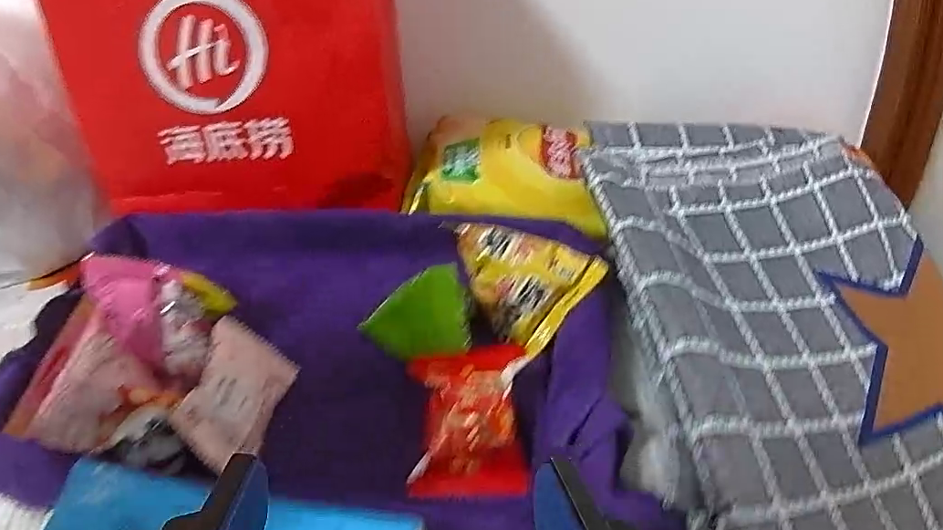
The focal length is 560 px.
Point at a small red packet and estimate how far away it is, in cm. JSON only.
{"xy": [472, 445], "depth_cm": 24.8}
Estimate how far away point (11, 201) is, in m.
0.34
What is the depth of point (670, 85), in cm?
40.5
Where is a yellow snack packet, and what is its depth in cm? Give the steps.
Position in the image: (528, 281)
Endpoints: (463, 224), (569, 312)
Size in the image = √((569 − 463)² + (312 − 224)²) = 138 px
True size ≈ 7.5 cm
Distance = focal length × true size ÷ size in the image = 560 × 7.5 ÷ 138 = 30.4 cm
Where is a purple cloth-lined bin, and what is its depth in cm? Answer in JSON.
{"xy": [346, 437], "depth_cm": 28.0}
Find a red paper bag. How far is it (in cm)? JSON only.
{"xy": [219, 5], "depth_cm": 27.4}
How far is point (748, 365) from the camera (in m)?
0.25
